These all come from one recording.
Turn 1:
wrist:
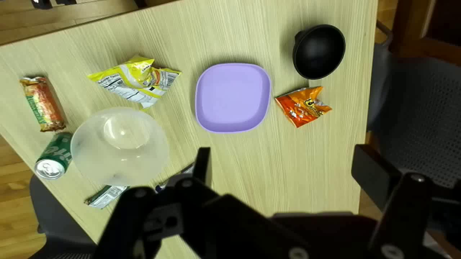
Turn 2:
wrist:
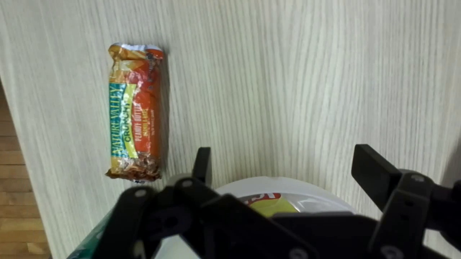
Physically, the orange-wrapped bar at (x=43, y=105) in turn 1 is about 11.9 centimetres in length.
